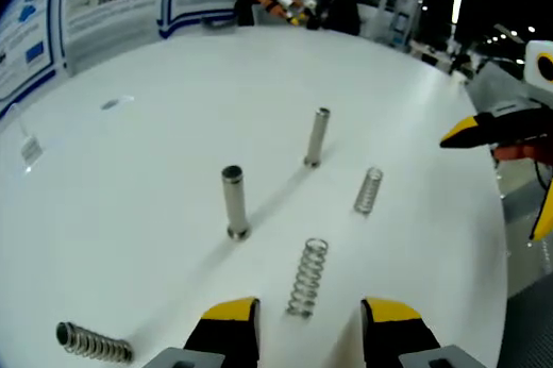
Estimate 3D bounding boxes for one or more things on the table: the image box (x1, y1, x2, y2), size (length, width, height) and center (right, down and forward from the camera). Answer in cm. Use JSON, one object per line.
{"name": "metal pin", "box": [222, 165, 250, 240], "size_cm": [1.2, 1.1, 5.7], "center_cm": [-2.4, 1.5, 13.6]}

